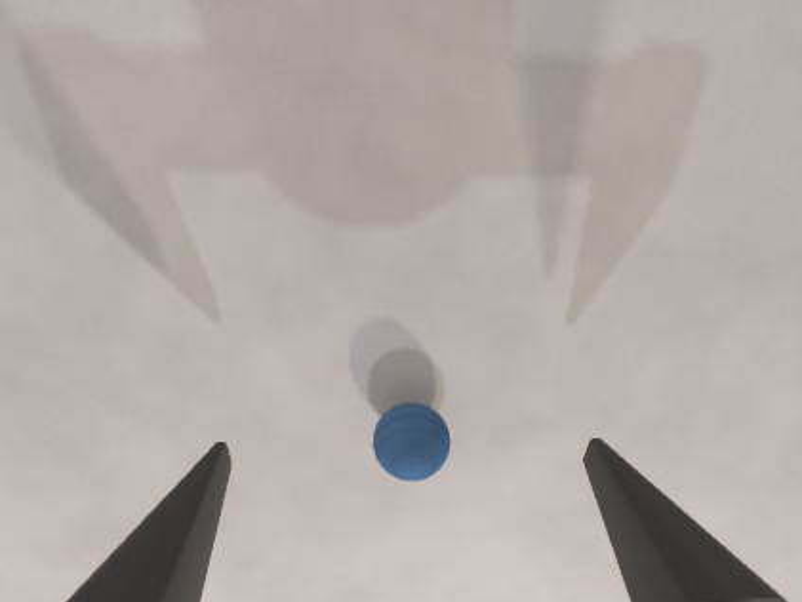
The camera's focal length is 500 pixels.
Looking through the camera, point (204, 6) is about 113 millimeters away.
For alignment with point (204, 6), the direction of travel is left.
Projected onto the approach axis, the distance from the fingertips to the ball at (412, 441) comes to 10 millimeters.
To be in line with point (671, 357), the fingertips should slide 92 millimeters right.
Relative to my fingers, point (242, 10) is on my left.
